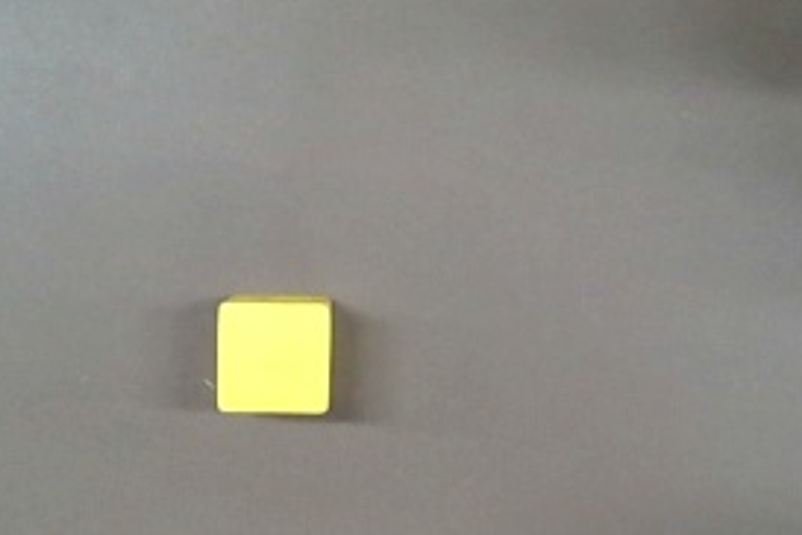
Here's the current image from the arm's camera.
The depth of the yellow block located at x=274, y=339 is 50 cm.
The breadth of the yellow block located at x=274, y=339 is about 5 cm.
